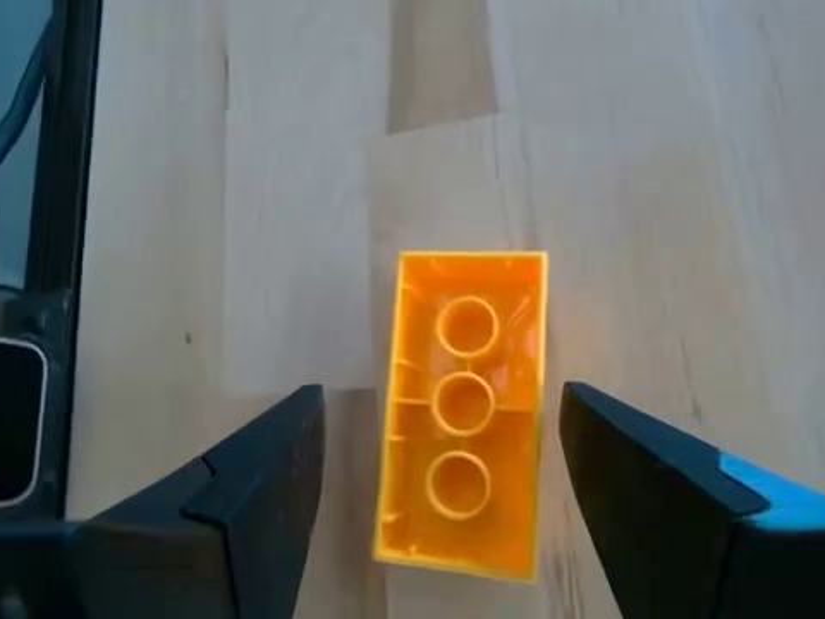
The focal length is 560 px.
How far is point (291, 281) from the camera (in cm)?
15.3
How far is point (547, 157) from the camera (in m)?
0.14
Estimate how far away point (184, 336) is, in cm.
15.8
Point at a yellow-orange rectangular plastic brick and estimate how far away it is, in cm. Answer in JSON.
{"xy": [466, 360], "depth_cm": 11.5}
